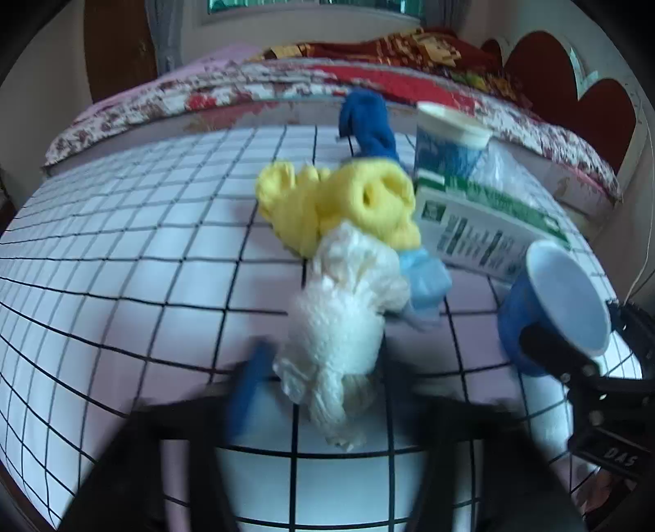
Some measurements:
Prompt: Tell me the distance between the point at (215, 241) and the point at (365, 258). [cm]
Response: 12.7 centimetres

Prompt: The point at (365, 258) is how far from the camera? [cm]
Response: 9.7 centimetres

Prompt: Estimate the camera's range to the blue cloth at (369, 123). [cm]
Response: 13.8 centimetres

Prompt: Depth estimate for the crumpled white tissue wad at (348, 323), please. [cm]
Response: 9.0 centimetres

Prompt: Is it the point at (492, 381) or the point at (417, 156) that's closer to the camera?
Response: The point at (492, 381)

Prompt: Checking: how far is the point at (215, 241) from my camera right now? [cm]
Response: 17.7 centimetres

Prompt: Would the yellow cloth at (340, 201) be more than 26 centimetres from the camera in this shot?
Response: Nope

